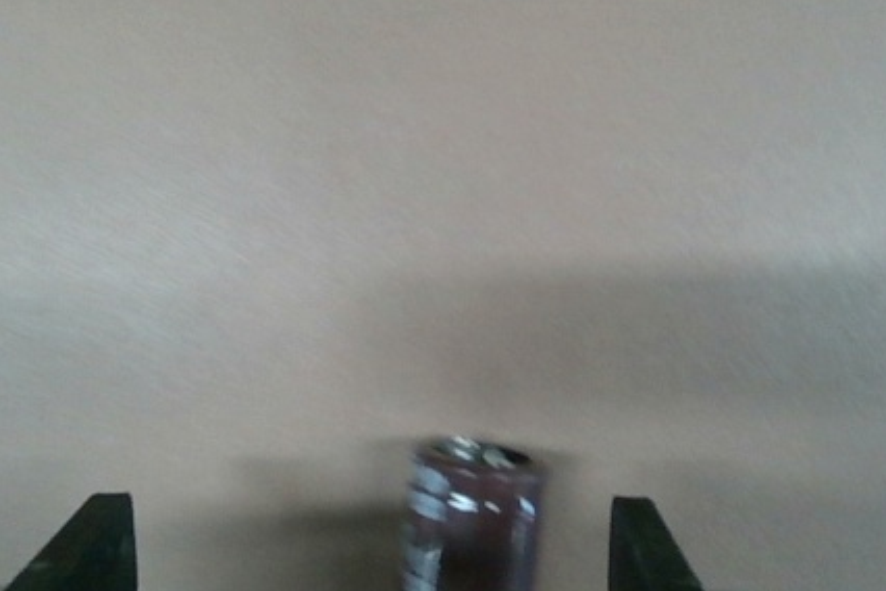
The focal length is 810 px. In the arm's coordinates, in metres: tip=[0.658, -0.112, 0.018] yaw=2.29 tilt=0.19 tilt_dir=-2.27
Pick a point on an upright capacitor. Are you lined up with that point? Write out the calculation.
Upright capacitor: at (466, 581)
Spot straight below the gripper: (381, 512)
Gap right in the image ≈ 0.020 m
Gap up in the image ≈ -0.008 m
Image right, in the arm's axes = (cos(yaw), sin(yaw)) = (cos(2.29), sin(2.29)) = (-0.659, 0.752)
Image up, in the arm's axes = (-sin(yaw), cos(yaw)) = (-0.752, -0.659)
Move = gap right × image right + gap up × image up = 0.020 × (-0.659, 0.752) + (-0.008) × (-0.752, -0.659) = (-0.007, 0.020) m
New position = tip + move = (0.658, -0.112) + (-0.007, 0.020) = (0.651, -0.092) m
Distance to move = √((-0.007)² + 0.020²) = 0.021 m
Lined up (within 0.02 m)? 0.021 ≥ 0.02, so no
